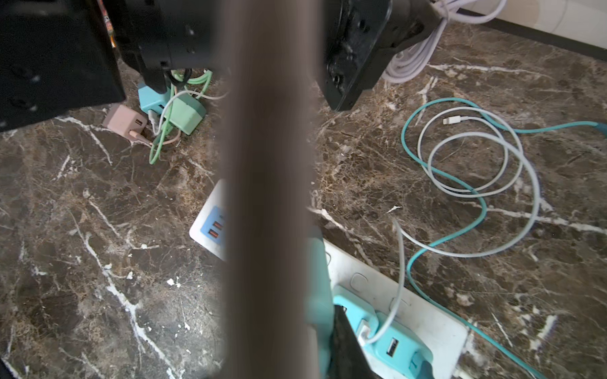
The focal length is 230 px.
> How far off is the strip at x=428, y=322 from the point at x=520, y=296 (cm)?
10.6 cm.
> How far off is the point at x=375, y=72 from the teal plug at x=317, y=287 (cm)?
11.3 cm.
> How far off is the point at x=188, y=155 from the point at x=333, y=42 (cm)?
27.4 cm.
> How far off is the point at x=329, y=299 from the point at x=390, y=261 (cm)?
21.1 cm.
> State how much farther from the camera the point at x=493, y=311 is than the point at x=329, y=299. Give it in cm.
16.2 cm.
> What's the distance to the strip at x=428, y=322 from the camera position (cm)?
21.8 cm.
